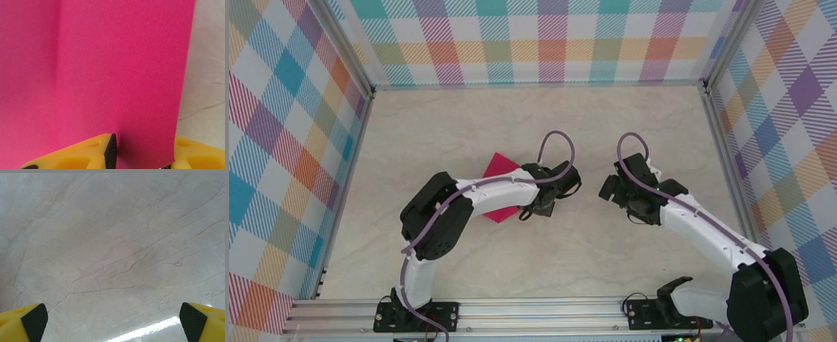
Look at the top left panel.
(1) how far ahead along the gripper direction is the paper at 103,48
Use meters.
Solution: 0.040 meters
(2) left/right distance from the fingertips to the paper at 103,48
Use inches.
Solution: left 0.8 inches
